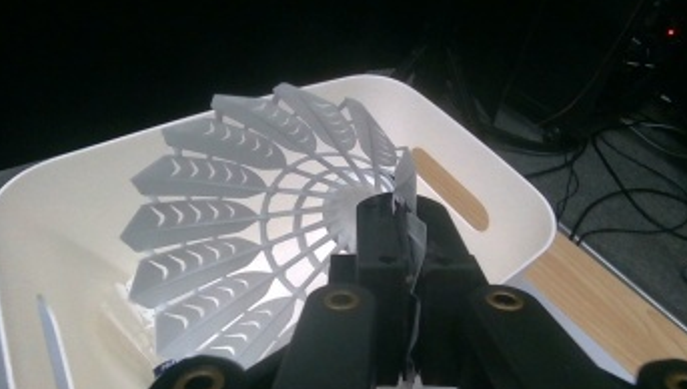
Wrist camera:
**Which is the closer of the two, the bin near <29, 229> or the spot at pixel <453, 27>? Reply in plain English.**
That's the bin near <29, 229>.

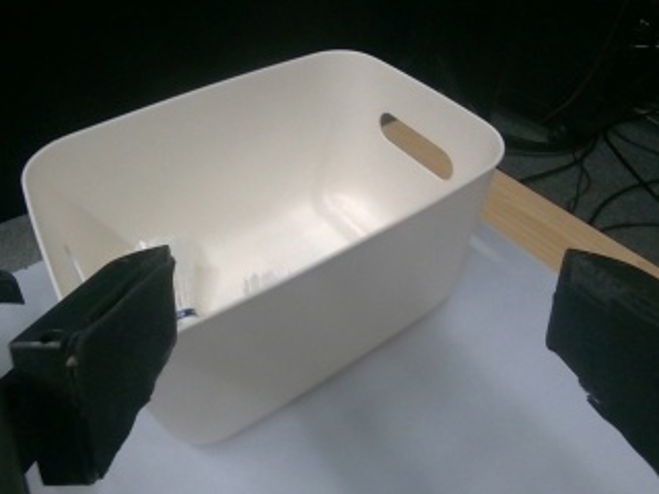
**Which is the closer of the two, the spot at pixel <618, 58> or the spot at pixel <349, 268>? Reply in plain English.**
That's the spot at pixel <349, 268>.

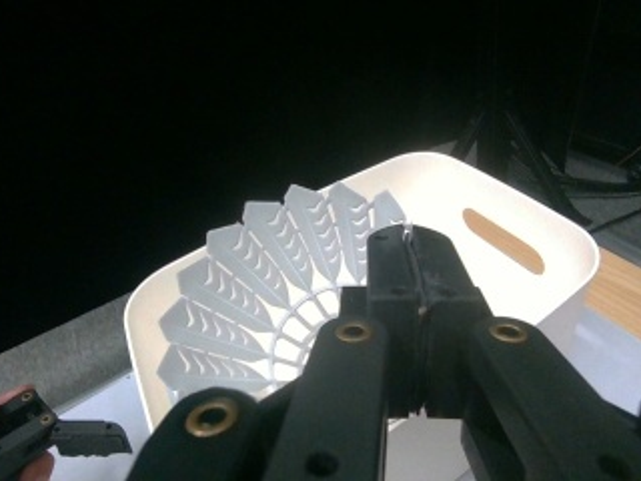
**Which is the closer of the two, the spot at pixel <541, 149> or the bin near <539, 235>? Reply in plain English.**
That's the bin near <539, 235>.

